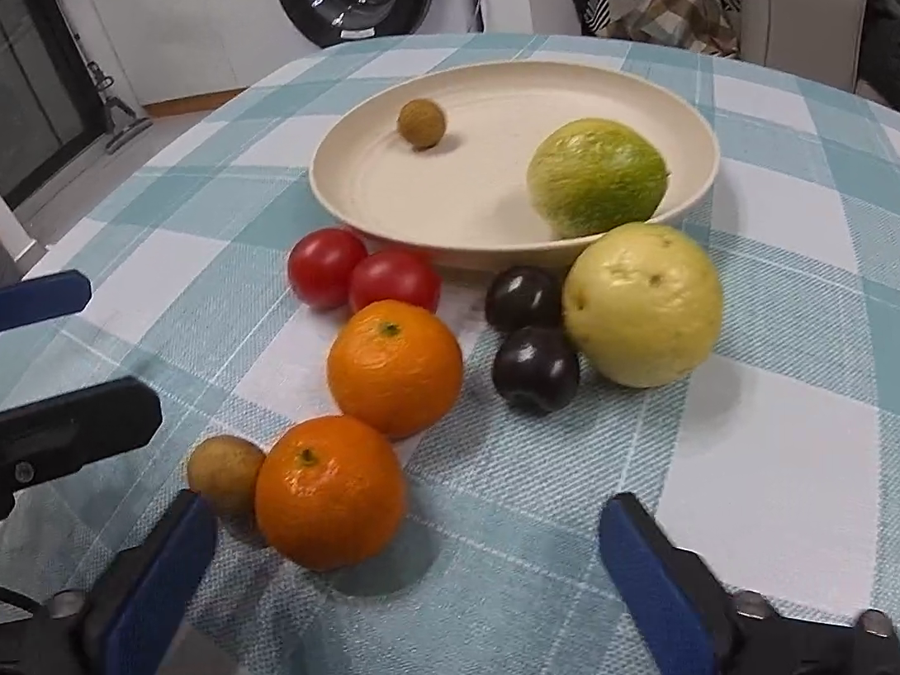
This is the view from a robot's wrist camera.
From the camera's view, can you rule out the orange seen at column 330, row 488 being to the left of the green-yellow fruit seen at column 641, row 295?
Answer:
no
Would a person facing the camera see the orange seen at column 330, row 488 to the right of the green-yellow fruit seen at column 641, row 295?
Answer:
yes
